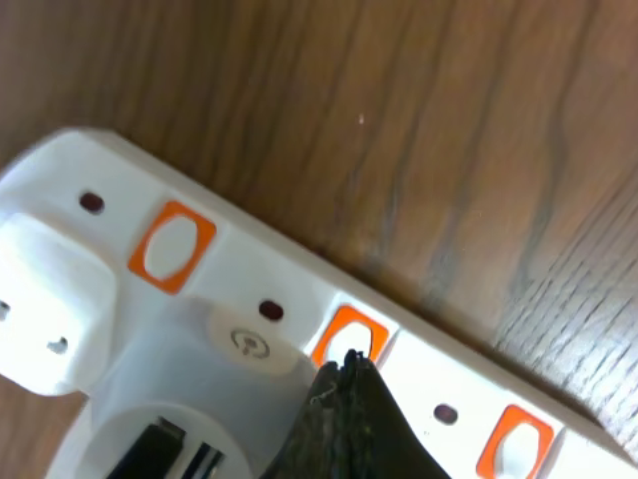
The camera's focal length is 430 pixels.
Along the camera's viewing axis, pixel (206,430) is 8.5 cm out.
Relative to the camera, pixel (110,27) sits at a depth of 13.1 cm.
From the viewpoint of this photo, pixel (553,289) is 13.1 cm away.
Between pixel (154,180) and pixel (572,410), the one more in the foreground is pixel (154,180).
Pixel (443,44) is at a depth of 12.2 cm.
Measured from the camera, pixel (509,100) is 12.4 cm away.
